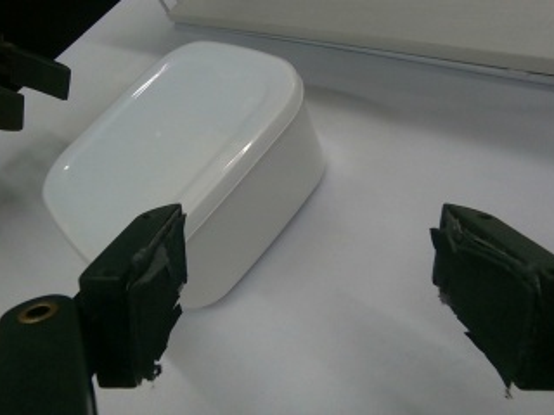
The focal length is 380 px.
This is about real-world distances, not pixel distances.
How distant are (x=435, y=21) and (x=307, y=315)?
18.7 cm

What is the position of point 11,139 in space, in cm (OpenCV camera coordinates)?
(-28.1, -7.3, 39.6)

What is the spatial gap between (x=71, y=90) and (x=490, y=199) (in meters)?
0.412

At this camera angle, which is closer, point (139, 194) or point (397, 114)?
point (139, 194)

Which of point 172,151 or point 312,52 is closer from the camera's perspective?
point 172,151

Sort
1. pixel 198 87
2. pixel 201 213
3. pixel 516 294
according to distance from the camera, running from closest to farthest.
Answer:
pixel 516 294 < pixel 201 213 < pixel 198 87

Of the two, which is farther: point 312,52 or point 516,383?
point 312,52

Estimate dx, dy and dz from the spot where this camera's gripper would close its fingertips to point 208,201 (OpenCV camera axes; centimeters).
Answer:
(-3.7, -0.9, 4.2)

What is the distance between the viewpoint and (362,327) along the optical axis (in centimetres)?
16.3

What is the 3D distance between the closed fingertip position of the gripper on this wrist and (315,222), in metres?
0.089

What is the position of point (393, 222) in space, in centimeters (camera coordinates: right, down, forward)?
(5.7, 0.7, 18.3)

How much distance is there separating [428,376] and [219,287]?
10.1cm

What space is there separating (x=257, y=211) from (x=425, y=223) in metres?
0.079

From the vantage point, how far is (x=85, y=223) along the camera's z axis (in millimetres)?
171

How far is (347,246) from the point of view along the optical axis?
186mm

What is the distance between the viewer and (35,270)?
26.6cm

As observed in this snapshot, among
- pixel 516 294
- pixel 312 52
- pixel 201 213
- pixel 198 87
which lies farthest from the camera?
pixel 312 52

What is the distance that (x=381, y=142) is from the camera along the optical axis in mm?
211

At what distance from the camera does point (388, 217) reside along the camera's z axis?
0.186m

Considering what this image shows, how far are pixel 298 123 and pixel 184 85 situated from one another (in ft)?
0.226

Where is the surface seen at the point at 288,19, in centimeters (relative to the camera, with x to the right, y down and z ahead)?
(0.9, -14.4, 28.8)

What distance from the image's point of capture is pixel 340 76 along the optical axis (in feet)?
0.834

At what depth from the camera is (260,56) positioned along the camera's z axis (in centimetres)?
18.6

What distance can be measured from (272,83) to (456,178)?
0.326ft

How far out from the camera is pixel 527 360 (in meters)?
0.069

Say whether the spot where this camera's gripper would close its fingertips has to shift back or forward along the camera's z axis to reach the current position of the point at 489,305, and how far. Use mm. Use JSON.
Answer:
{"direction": "back", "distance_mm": 34}

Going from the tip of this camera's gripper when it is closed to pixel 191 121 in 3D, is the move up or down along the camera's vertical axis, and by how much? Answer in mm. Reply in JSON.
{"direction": "up", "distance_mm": 47}
